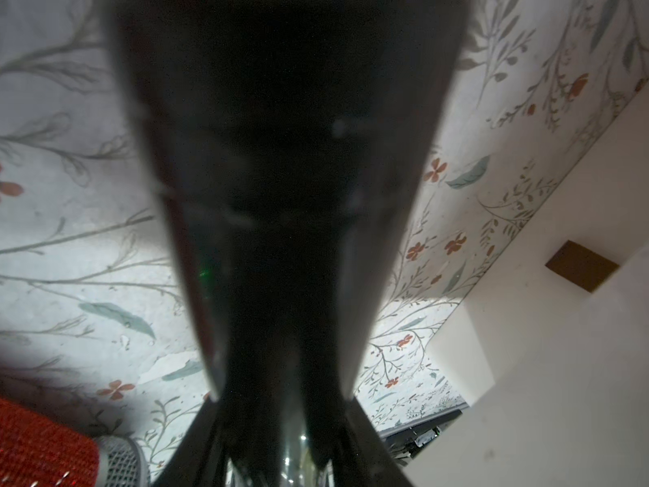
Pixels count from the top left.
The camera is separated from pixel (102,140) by 3 inches.
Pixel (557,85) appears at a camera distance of 6 inches.
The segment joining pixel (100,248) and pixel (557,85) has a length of 8 inches.
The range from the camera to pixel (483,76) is 5 inches.
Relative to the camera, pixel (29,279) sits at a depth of 3 inches.
